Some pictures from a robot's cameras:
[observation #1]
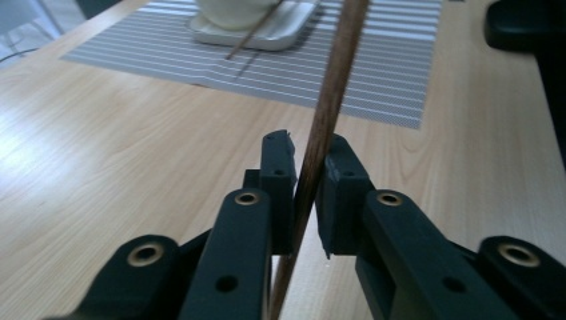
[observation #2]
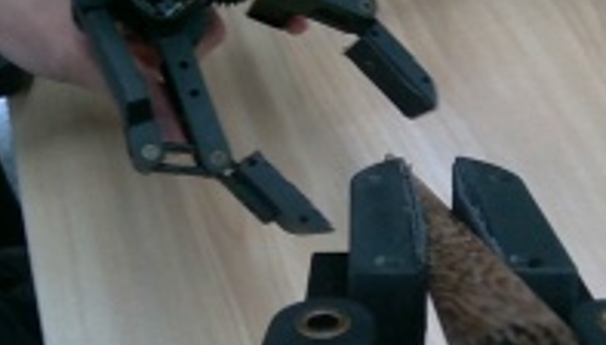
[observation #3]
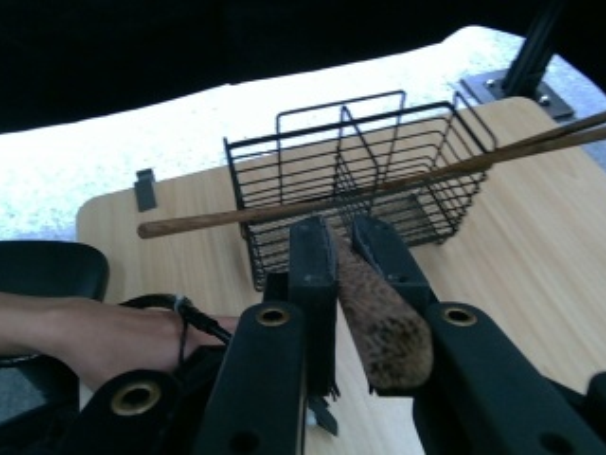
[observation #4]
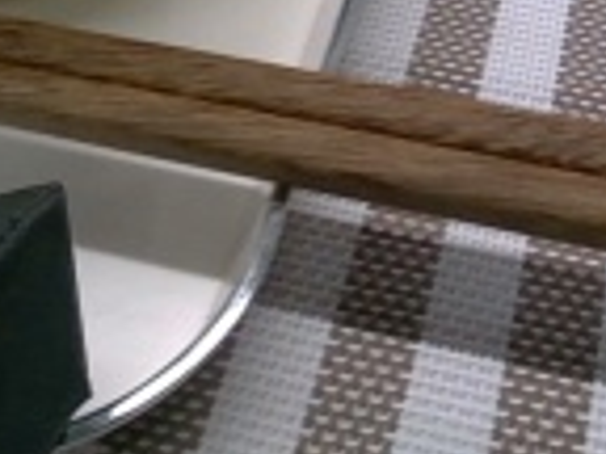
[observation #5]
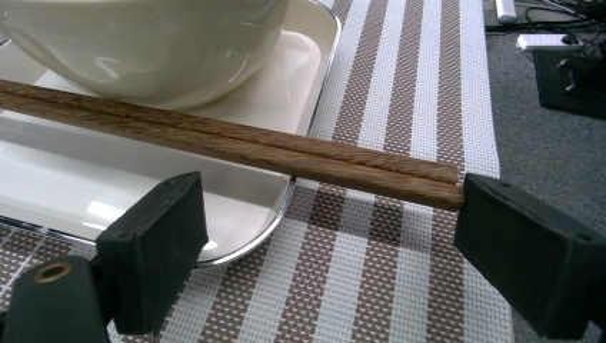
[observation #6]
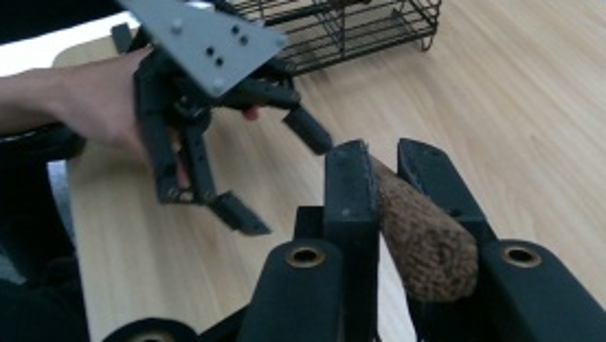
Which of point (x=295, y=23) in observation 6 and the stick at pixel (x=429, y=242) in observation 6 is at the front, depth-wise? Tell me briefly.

The stick at pixel (x=429, y=242) in observation 6, by the look of it.

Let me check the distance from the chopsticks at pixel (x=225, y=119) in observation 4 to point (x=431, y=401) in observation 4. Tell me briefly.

Just about 42 mm.

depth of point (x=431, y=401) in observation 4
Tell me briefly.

Somewhere near 111 mm.

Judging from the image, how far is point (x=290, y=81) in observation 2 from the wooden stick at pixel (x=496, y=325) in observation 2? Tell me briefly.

Estimated: 314 mm.

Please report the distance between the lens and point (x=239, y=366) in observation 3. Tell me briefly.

Looks like 61 mm.

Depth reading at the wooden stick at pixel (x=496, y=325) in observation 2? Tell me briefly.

Its depth is about 69 mm.

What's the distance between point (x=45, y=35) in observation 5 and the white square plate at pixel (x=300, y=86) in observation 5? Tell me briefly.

Best guess: 96 mm.

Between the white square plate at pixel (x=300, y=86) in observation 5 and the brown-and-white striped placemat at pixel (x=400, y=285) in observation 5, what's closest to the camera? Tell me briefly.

The brown-and-white striped placemat is closer to the camera.

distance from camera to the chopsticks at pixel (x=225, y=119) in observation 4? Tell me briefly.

That's 105 mm.

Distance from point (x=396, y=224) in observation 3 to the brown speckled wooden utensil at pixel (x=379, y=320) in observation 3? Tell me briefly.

It comes to 377 mm.

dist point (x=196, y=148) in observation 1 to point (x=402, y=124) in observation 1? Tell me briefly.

Roughly 173 mm.

